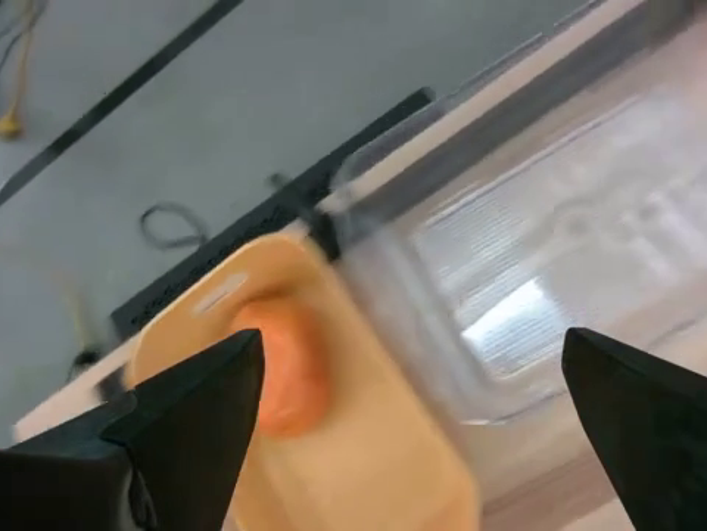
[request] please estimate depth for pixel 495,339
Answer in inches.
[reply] 12.2 in
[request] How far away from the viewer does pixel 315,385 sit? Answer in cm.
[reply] 29.9 cm
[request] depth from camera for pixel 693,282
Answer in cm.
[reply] 28.2 cm
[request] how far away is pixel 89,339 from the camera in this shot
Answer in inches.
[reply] 58.6 in
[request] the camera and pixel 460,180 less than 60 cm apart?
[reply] yes
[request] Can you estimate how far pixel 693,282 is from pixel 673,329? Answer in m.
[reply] 0.032 m
